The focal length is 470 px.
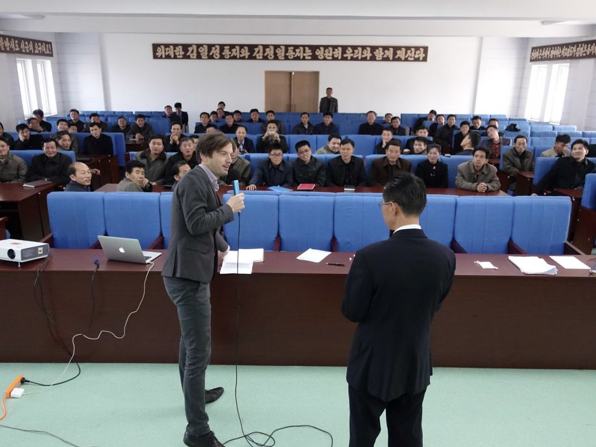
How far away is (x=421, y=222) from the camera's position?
3.64 metres

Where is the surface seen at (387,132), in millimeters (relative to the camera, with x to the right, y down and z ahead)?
(1282, -1311, 6861)

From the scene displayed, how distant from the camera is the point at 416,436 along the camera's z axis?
5.64 feet

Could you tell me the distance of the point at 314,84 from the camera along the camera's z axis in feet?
44.7

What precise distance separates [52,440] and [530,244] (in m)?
3.43

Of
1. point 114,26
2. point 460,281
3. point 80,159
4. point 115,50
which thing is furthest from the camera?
point 115,50

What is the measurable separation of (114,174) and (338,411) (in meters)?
6.29

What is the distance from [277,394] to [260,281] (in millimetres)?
655

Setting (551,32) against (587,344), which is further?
(551,32)

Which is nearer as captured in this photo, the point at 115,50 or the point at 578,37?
the point at 578,37

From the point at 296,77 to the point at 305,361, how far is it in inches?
461

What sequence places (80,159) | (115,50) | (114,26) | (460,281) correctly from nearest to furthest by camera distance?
(460,281), (80,159), (114,26), (115,50)

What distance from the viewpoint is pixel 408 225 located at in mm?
1533

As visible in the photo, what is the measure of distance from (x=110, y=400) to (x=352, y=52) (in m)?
12.4

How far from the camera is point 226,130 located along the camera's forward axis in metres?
9.11

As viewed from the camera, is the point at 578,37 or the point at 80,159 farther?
the point at 578,37

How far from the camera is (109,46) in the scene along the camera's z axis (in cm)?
1331

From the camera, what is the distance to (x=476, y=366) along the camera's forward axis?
3008 millimetres

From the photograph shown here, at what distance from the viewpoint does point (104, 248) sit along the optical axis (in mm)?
2882

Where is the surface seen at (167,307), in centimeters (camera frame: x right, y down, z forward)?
(-79, 51, 285)

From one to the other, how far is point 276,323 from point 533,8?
673 cm

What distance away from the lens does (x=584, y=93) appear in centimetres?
1080

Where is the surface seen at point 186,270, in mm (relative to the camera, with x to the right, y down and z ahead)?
(-478, 203, 2023)
